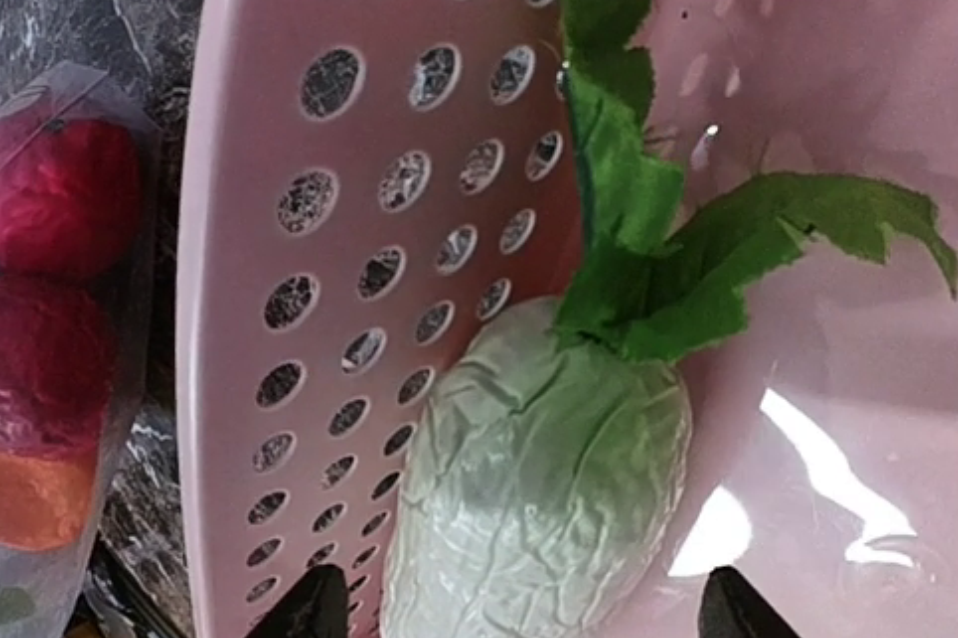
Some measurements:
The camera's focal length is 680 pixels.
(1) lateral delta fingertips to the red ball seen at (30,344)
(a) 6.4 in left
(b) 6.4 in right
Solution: a
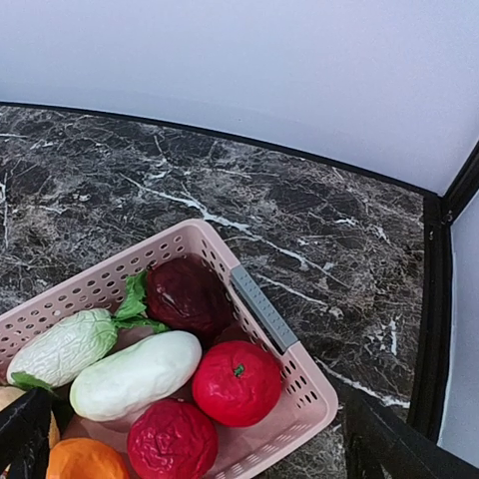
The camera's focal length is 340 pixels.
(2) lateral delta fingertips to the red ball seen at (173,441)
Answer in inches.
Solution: 0.7 in left.
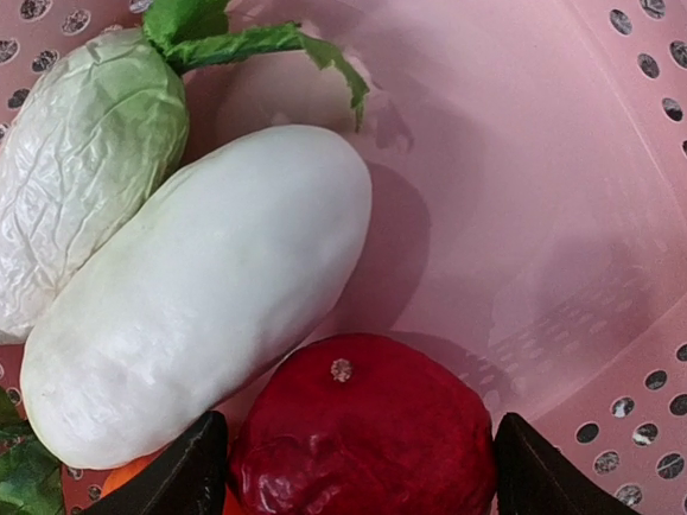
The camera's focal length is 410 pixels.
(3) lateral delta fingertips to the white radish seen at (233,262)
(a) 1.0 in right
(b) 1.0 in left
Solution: b
